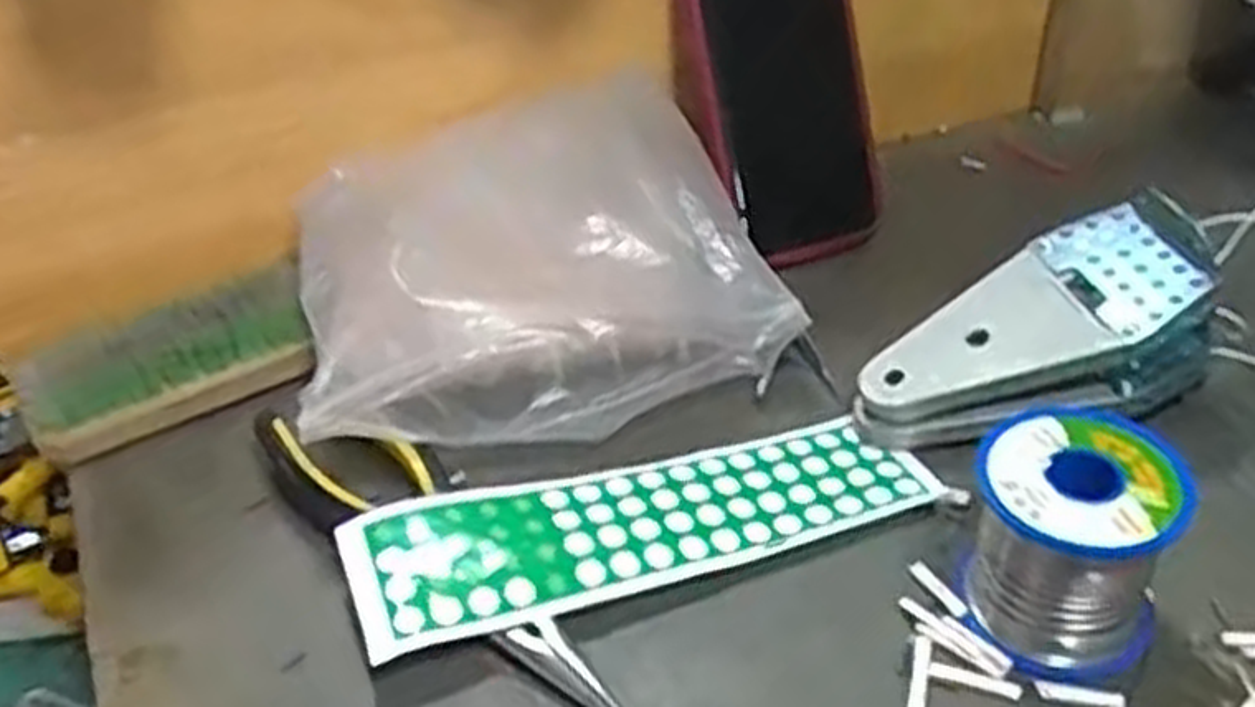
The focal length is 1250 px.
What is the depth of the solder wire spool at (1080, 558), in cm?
41.6
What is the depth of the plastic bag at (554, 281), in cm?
52.6
